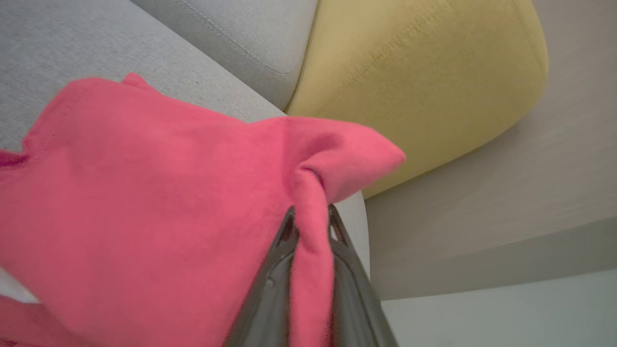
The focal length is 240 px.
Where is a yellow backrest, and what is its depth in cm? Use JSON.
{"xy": [414, 62], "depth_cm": 34.1}
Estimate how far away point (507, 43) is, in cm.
31.7
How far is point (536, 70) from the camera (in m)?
0.349
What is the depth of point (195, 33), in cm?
37.0
